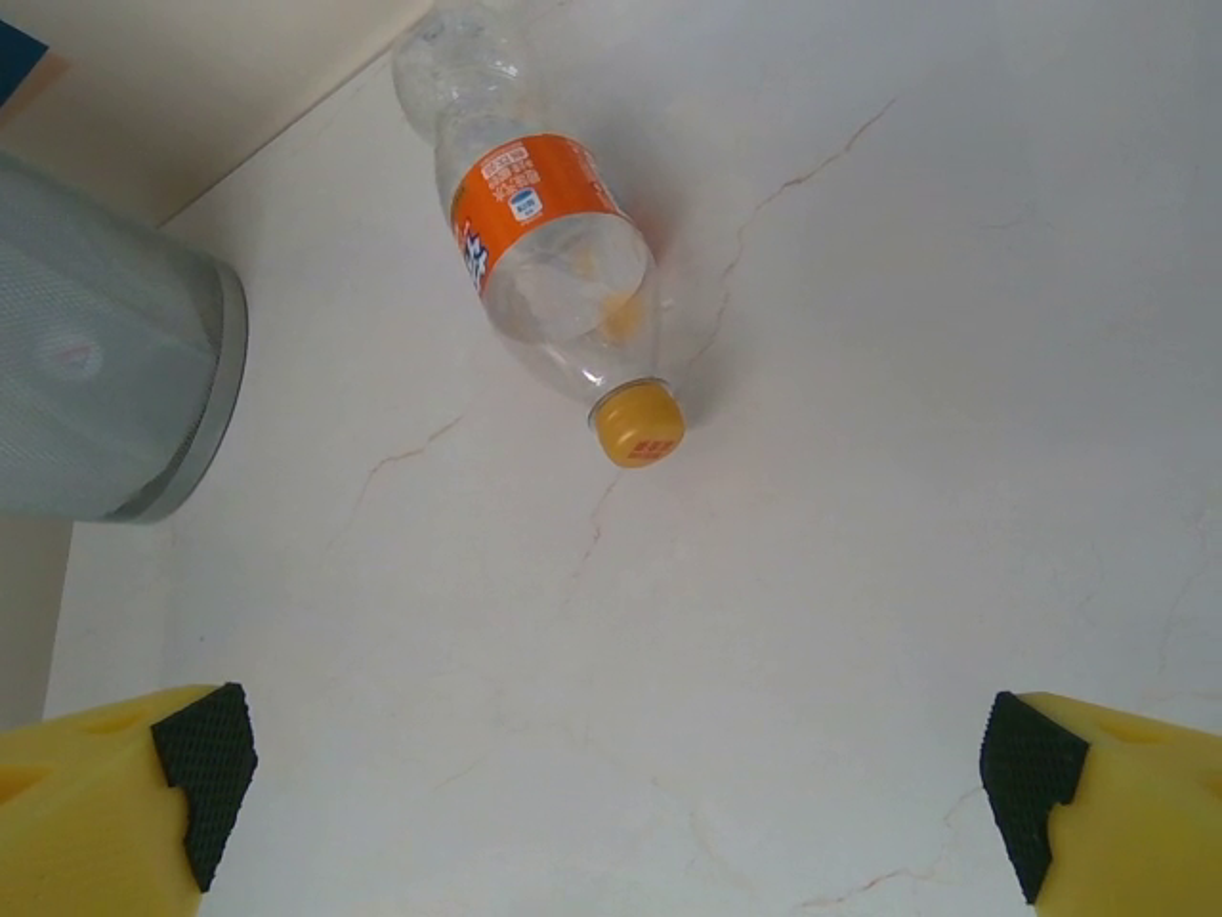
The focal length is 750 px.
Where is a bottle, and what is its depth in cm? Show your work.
Location: (558, 258)
Edges: (472, 277), (609, 193)
Apparent size = sqrt((609 - 472)**2 + (277 - 193)**2) = 161 px
Physical size ~ 6.2 cm
Depth = focal length * physical size / apparent size = 750 * 6.2 / 161 = 28.9 cm
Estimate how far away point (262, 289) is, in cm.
52.9
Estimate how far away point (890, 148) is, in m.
0.272
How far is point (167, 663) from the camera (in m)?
0.494
